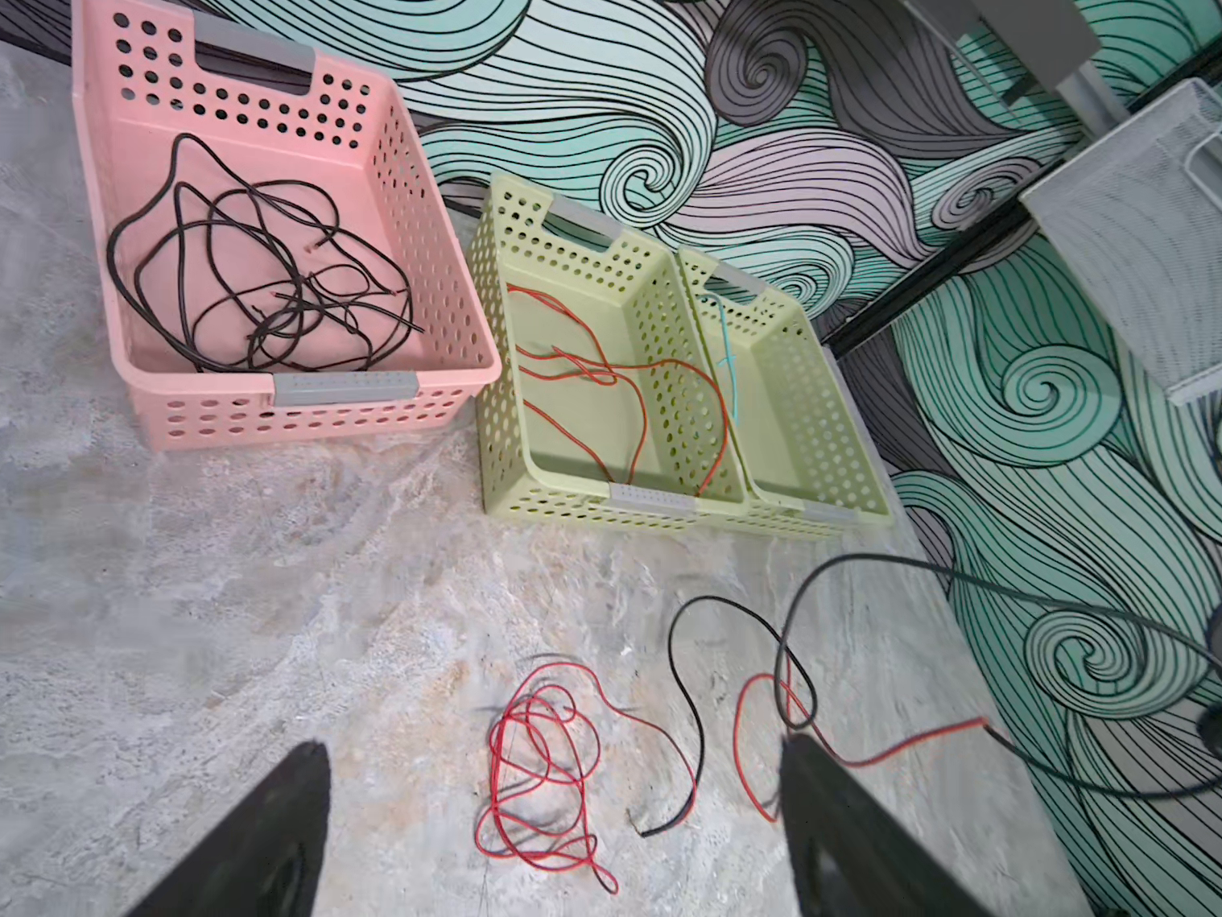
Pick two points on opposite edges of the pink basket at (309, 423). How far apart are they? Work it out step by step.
Physical span ≈ 29.8 cm
Edge pixels: (257, 32), (318, 438)
Span in pixels = √((318 − 257)² + (438 − 32)²) = 411 px
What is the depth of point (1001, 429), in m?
0.728
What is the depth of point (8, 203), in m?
0.340
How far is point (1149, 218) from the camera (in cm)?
56.2
